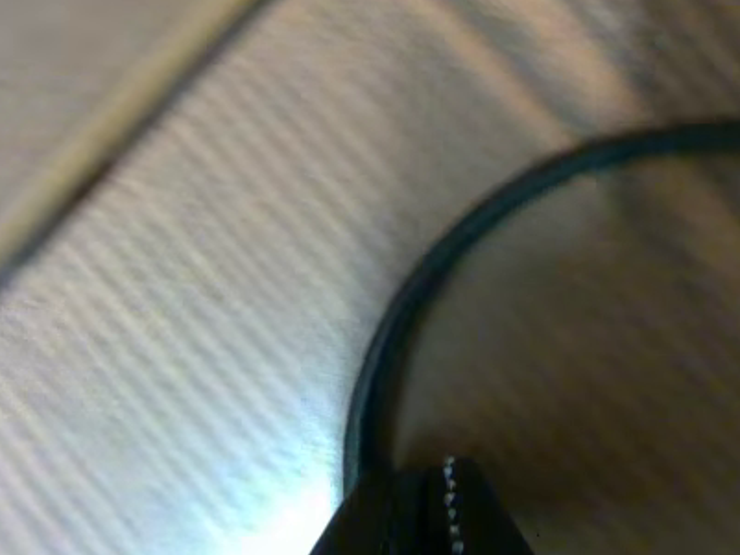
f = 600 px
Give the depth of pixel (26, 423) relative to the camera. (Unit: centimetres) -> 12.6 centimeters.
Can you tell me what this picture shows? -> A blurry close-up of a dark curved cord lying on a brownish, wood-like striped surface, with a pale strip at the upper left and a dark gripper tip at the bottom.
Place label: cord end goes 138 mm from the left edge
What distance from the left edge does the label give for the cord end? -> 138 mm
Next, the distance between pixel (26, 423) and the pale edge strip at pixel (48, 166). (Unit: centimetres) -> 5.2 centimeters.
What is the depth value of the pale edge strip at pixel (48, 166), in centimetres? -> 12.3 centimeters.
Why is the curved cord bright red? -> It isn't red; it's black.
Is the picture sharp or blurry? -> Quite blurry, especially the background.
